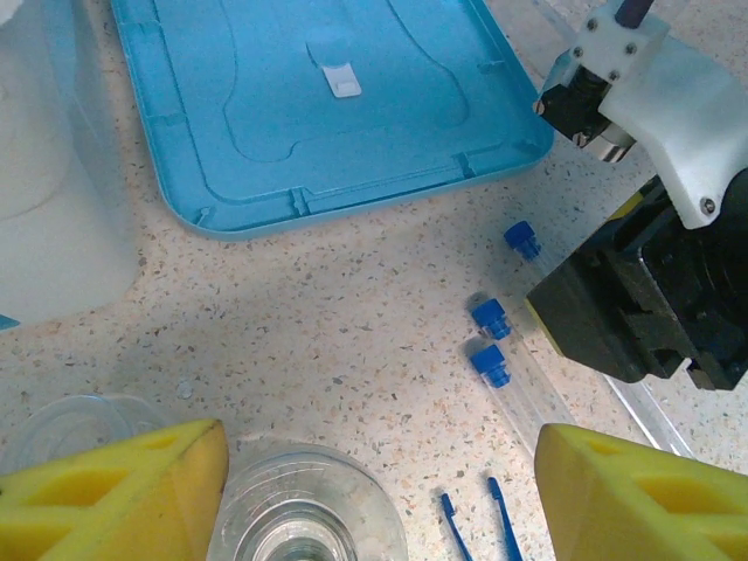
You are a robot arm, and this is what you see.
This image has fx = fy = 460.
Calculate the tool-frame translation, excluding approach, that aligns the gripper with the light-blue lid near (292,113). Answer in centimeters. 5.5 cm to the left, 3.7 cm up
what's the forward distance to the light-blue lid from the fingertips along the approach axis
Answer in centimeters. 22.6 cm
